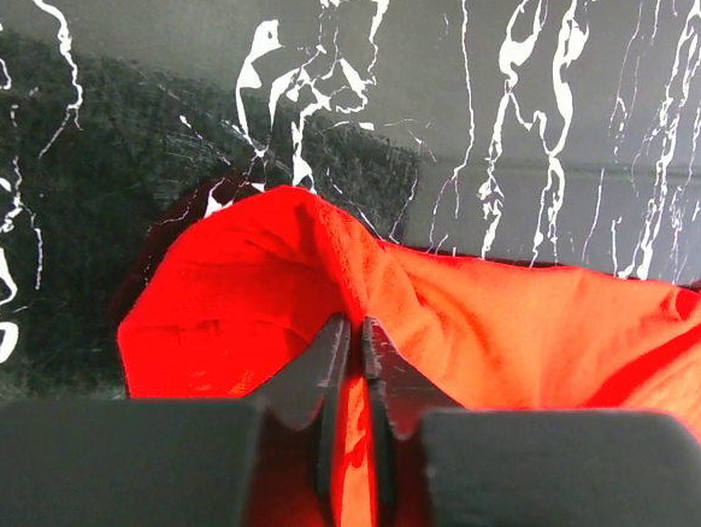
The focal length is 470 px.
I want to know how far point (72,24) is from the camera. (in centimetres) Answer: I'd estimate 11.2 cm.
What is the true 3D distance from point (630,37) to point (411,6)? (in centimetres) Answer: ~16.3 cm
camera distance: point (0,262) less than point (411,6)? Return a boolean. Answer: true
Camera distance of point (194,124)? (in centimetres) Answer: Roughly 13.3 cm from the viewpoint.
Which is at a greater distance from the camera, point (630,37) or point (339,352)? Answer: I'd go with point (630,37).
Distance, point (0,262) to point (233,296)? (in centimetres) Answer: About 5.7 cm, straight-line.
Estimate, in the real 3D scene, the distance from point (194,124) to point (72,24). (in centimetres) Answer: Best guess: 3.5 cm.
